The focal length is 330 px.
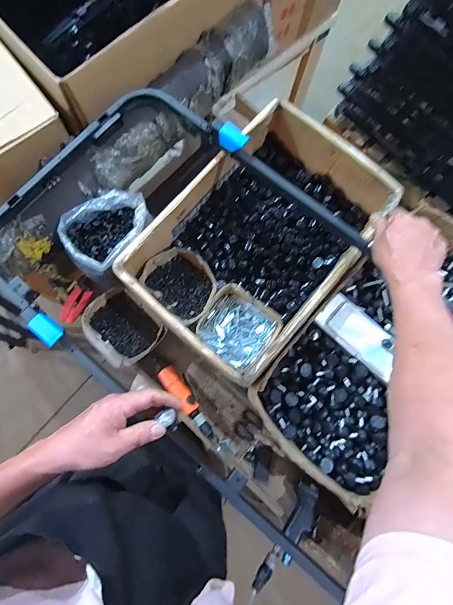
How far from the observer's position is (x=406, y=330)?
404 millimetres

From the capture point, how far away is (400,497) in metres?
0.284

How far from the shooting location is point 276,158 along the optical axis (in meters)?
0.811

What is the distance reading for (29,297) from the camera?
1.888 feet

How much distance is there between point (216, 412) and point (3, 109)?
793mm

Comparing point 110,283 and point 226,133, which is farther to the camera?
point 110,283

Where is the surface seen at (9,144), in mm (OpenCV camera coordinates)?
(-416, -303, 606)

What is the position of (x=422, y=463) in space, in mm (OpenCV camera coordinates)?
(168, 137, 299)

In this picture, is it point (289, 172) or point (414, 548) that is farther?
point (289, 172)

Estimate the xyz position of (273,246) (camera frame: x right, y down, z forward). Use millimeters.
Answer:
(109, -132, 773)

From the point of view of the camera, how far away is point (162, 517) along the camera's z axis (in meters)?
0.423

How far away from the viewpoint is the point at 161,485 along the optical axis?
0.544 meters

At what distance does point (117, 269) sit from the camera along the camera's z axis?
62.8cm

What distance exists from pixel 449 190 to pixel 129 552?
1949 mm

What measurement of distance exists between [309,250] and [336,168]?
0.196m

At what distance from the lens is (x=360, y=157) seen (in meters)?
0.704

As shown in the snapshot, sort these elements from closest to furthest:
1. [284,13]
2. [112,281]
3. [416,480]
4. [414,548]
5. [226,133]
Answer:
[414,548]
[416,480]
[226,133]
[112,281]
[284,13]

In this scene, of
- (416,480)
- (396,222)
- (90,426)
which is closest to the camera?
(416,480)

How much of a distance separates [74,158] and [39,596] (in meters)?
0.657

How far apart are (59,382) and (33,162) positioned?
1.099 metres

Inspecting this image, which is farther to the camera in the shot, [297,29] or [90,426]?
[297,29]

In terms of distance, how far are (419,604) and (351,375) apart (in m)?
0.547

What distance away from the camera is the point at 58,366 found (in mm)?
1489
